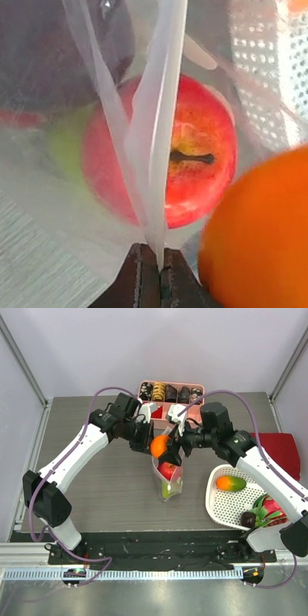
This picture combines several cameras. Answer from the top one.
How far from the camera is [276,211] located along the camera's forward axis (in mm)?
96

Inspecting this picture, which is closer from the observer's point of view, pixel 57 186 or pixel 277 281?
pixel 277 281

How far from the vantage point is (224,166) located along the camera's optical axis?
0.227m

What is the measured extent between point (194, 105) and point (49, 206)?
176 millimetres

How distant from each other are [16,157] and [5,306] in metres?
0.121

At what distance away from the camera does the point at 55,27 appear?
0.326m

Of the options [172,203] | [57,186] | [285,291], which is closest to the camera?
[285,291]

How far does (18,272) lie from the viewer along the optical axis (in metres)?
0.355

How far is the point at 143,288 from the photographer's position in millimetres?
100

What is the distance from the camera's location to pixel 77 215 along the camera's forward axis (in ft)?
1.187

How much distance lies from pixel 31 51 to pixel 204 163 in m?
0.168

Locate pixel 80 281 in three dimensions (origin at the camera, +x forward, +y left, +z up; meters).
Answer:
(0.388, 0.063, -0.111)

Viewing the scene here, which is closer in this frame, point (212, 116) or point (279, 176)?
point (279, 176)

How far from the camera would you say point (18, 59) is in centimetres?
32.3

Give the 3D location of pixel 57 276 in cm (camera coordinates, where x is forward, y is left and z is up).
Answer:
(37.4, 8.0, -10.2)

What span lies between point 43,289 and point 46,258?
0.093ft

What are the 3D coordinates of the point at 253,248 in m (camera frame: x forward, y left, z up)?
(0.095, -0.021, -0.020)

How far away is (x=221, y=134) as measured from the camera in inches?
8.99

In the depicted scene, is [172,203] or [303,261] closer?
[303,261]

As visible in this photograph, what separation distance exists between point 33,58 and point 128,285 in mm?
255

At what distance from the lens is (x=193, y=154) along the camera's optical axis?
0.219m

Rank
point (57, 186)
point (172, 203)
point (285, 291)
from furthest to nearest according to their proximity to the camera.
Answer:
point (57, 186), point (172, 203), point (285, 291)

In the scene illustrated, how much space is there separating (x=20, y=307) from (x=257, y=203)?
314 millimetres
